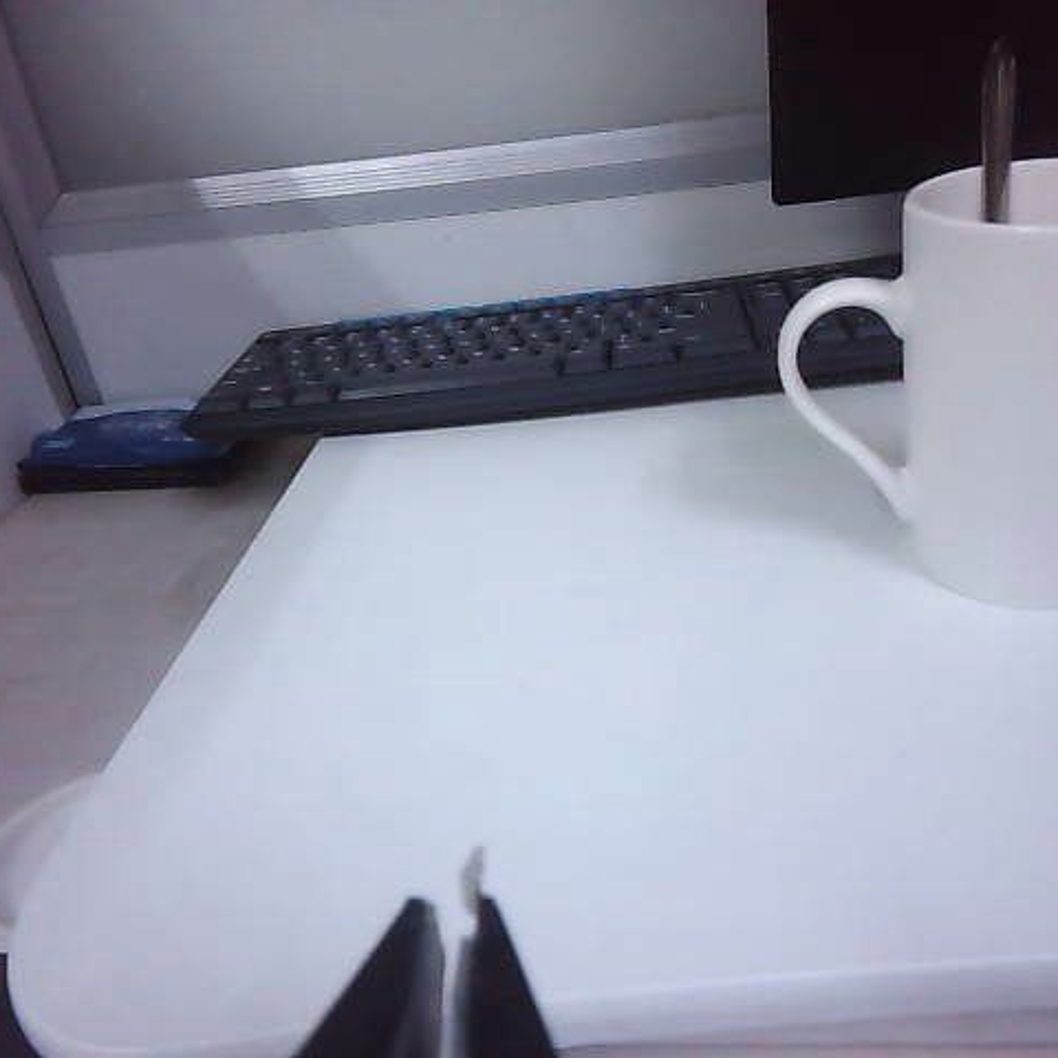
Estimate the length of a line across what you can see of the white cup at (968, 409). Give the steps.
True size ≈ 13.5 cm
Edges: (927, 569), (1034, 162)
Apparent size = √((1034 - 927)² + (569 - 162)²) = 421 px
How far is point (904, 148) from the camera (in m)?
0.465
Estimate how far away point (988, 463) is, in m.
0.302
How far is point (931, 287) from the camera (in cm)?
29.1
